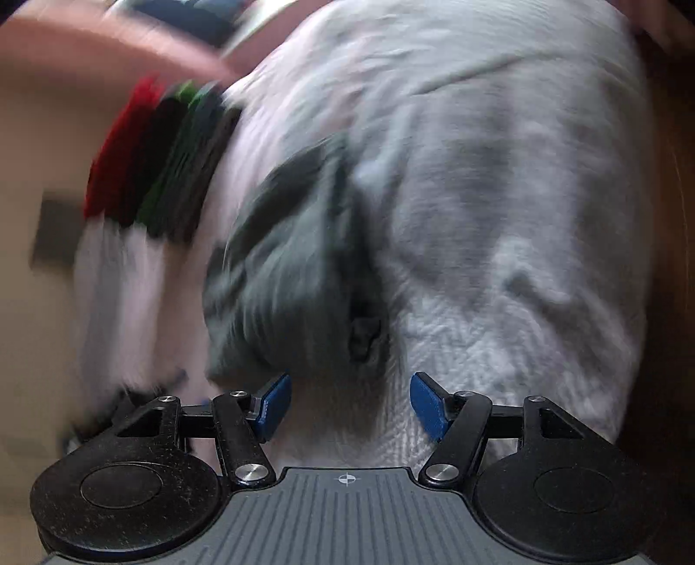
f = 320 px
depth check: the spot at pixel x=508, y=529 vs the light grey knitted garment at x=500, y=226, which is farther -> light grey knitted garment at x=500, y=226
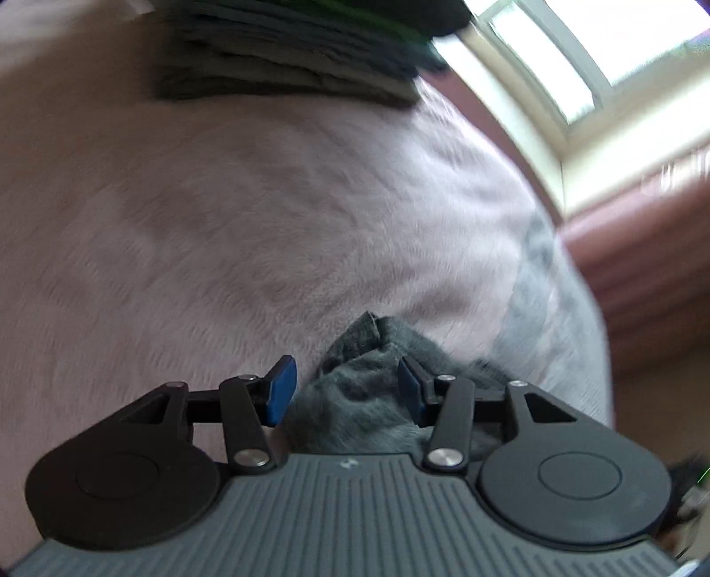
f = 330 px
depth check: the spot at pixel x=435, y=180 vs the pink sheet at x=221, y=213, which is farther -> spot at pixel x=435, y=180
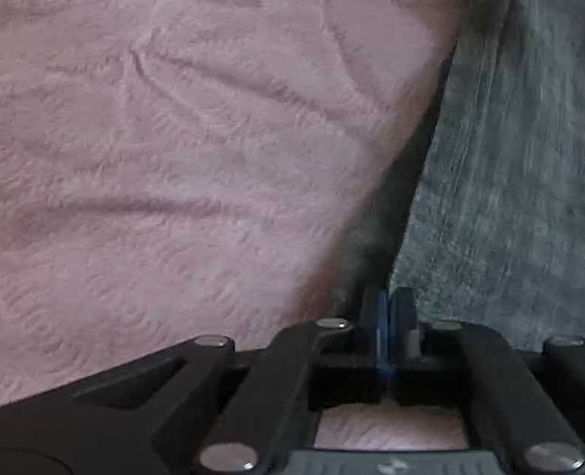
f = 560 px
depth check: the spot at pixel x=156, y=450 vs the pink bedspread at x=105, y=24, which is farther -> pink bedspread at x=105, y=24
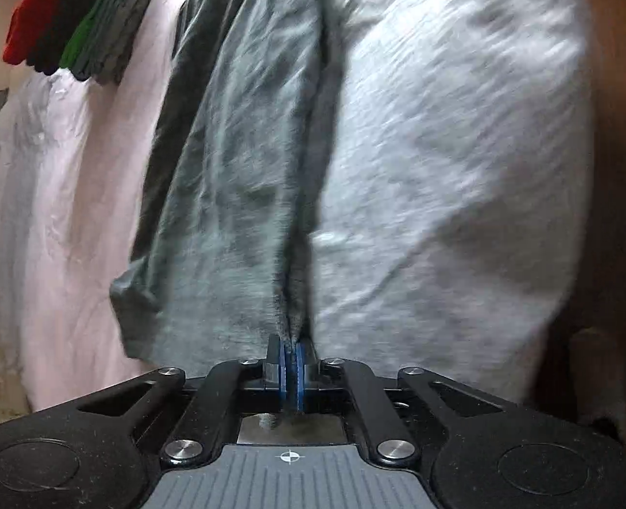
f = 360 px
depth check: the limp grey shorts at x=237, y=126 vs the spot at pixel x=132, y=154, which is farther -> spot at pixel x=132, y=154
